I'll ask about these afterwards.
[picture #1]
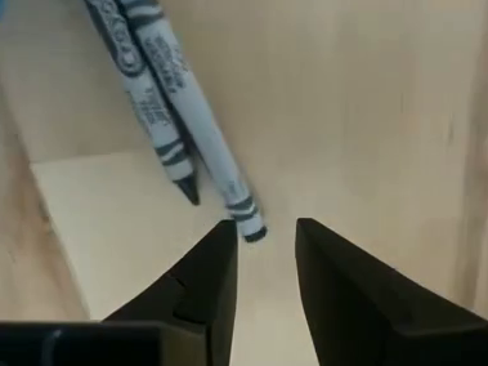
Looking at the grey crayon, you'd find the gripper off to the right in this shot.
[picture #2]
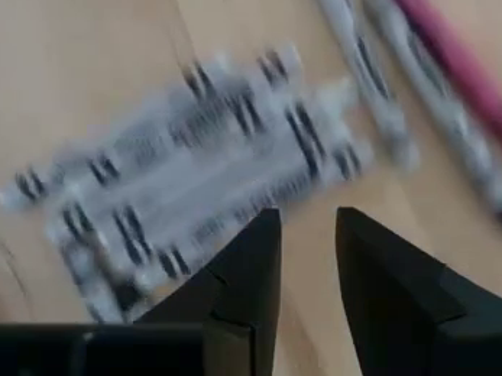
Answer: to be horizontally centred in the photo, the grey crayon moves left.
